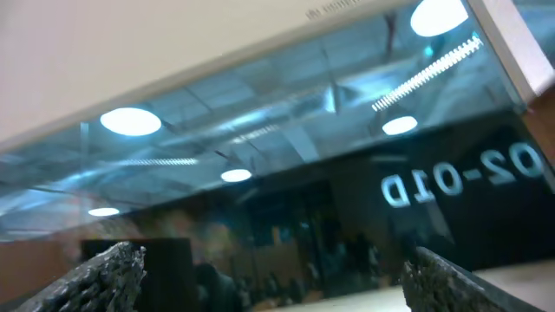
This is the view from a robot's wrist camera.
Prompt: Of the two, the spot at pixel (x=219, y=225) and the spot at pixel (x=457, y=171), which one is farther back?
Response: the spot at pixel (x=219, y=225)

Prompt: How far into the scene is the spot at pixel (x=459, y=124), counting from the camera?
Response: approximately 849 mm

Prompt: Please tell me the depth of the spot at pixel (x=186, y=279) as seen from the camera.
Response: approximately 1015 mm

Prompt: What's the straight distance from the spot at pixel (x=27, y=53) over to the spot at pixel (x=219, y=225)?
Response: approximately 983 mm

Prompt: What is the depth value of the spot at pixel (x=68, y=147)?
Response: approximately 1351 mm

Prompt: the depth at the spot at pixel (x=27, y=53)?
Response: approximately 1061 mm

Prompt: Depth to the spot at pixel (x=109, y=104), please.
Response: approximately 1012 mm

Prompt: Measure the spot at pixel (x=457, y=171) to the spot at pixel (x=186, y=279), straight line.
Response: approximately 964 mm

